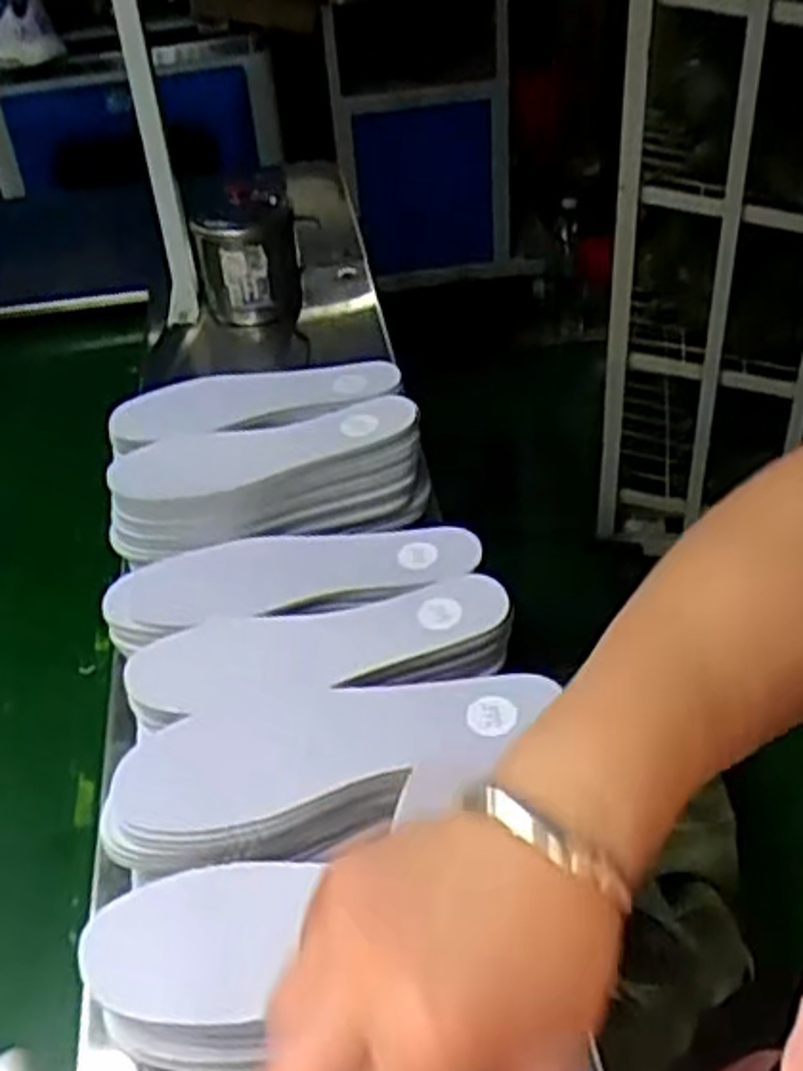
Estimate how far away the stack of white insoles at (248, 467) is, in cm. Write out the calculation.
Edges: (109, 500), (421, 456)
True size: about 23.2 cm
Size in pixels = sqrt((421 - 109)^2 + (500 - 456)^2) = 315 px
Focal length: about 1080 px
Depth = focal length * true size / size in pixels = 1080 * 23.2 / 315 = 79.5 cm
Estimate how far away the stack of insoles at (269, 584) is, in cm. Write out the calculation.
Edges: (103, 615), (473, 533)
True size: about 25.0 cm
Size in pixels = sqrt((473 - 103)^2 + (615 - 533)^2) = 379 px
Depth = focal length * true size / size in pixels = 1080 * 25.0 / 379 = 71.2 cm
